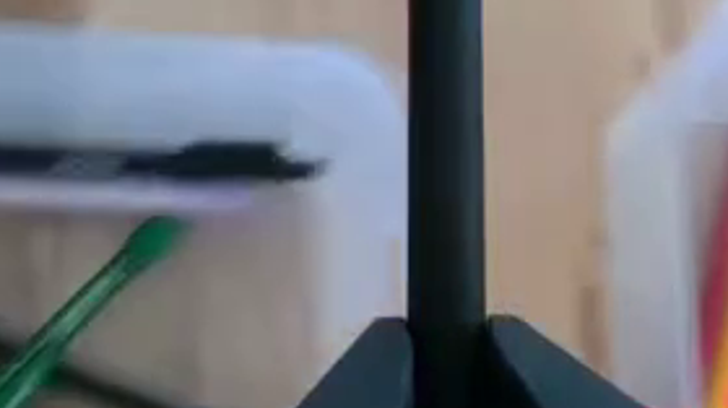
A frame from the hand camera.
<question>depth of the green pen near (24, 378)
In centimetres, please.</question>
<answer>25.6 centimetres</answer>
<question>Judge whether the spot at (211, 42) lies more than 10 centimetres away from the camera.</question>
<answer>yes</answer>
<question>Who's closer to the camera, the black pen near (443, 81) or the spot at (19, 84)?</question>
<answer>the black pen near (443, 81)</answer>
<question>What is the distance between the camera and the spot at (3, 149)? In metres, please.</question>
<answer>0.267 metres</answer>
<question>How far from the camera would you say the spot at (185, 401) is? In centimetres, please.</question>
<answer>26.8 centimetres</answer>
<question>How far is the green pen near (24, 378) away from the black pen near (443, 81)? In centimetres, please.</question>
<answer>20.2 centimetres</answer>
